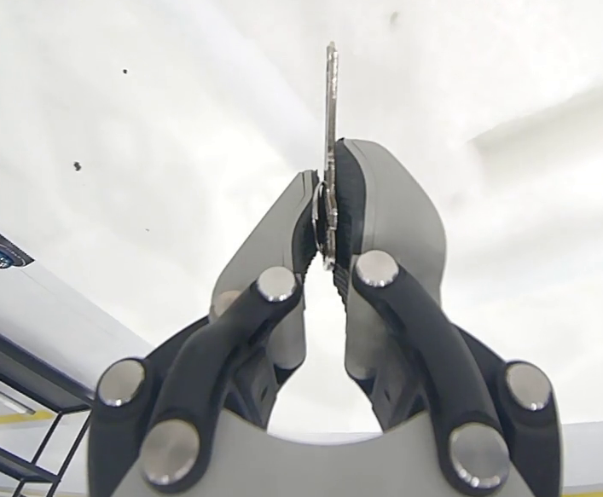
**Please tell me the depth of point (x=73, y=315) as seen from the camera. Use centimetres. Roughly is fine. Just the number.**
162

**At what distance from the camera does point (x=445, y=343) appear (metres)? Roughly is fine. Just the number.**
0.07

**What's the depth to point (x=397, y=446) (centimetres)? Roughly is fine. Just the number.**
7

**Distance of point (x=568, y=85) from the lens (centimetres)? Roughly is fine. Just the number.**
10

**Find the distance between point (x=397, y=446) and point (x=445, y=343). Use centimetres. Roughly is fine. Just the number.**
2

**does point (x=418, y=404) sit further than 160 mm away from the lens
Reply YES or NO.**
NO

